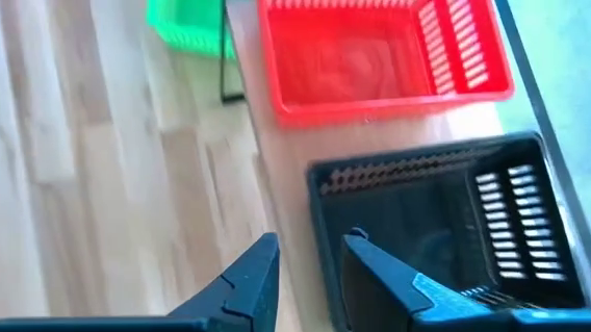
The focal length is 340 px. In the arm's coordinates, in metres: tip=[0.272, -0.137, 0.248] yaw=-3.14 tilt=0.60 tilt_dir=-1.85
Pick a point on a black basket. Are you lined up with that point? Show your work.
Black basket: at (430, 229)
Going straight down, the gripper lands at: (244, 255)
Gap right in the image ≈ 0.123 m
Gap up in the image ≈ 0.018 m
Image right, in the arm's axes = (cos(yaw), sin(yaw)) = (cos(-3.14), sin(-3.14)) = (-1.000, -0.002)
Image up, in the arm's axes = (-sin(yaw), cos(yaw)) = (0.002, -1.000)
Move = gap right × image right + gap up × image up = 0.123 × (-1.000, -0.002) + 0.018 × (0.002, -1.000) = (-0.123, -0.018) m
New position = tip + move = (0.272, -0.137) + (-0.123, -0.018) = (0.149, -0.155) m
Distance to move = √((-0.123)² + (-0.018)²) = 0.124 m
Lined up (within 0.02 m)? 0.124 ≥ 0.02, so no
